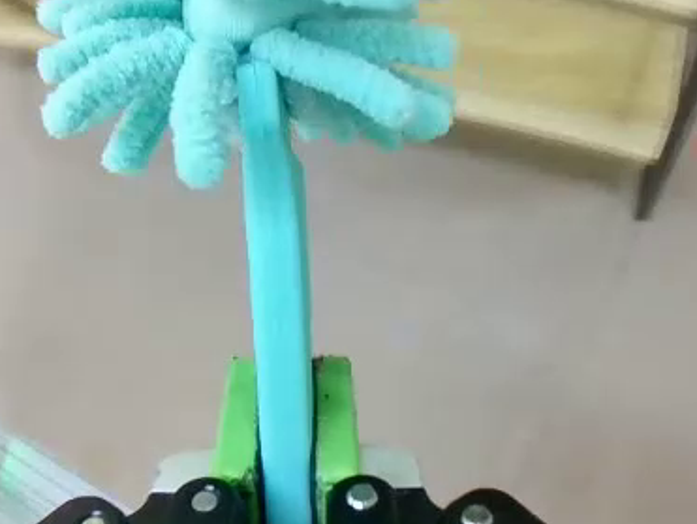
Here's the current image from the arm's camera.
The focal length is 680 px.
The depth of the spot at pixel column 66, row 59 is 11.4 cm.
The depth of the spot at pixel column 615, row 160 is 51.9 cm.
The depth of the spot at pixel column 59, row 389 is 66.3 cm.
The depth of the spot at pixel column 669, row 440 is 48.1 cm.
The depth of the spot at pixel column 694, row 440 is 47.4 cm.
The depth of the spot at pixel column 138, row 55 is 11.0 cm.
